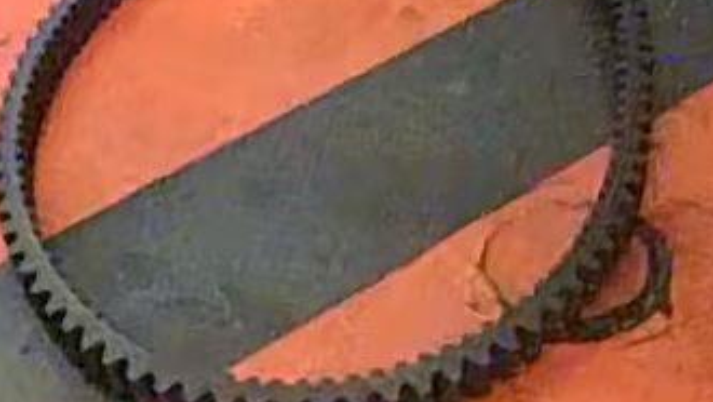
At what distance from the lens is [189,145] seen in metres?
0.590

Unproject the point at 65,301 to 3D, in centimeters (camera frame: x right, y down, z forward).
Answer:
(-11.1, 3.8, 50.5)

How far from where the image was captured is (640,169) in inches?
21.51

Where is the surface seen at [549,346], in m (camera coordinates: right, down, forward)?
(0.072, 0.055, 0.495)

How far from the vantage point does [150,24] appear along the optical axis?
0.629 m

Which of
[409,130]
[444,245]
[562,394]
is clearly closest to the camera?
[562,394]

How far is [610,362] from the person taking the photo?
1.634ft

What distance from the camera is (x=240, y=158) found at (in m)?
0.589

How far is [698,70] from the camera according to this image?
590mm

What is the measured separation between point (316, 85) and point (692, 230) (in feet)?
0.606

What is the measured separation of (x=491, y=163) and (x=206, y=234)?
0.128 metres

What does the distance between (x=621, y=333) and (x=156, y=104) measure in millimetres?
236

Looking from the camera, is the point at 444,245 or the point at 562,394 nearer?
the point at 562,394

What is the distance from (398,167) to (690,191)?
0.413ft

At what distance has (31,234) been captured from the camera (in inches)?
20.68

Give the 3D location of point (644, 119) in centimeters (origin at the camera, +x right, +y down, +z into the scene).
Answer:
(12.4, -3.5, 56.9)

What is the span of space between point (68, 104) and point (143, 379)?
0.549ft

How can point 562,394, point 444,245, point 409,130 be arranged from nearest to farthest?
point 562,394 → point 444,245 → point 409,130

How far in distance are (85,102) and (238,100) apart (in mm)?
70

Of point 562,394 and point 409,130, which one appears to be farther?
point 409,130

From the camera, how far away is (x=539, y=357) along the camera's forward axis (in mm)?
490

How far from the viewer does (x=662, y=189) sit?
0.545 metres
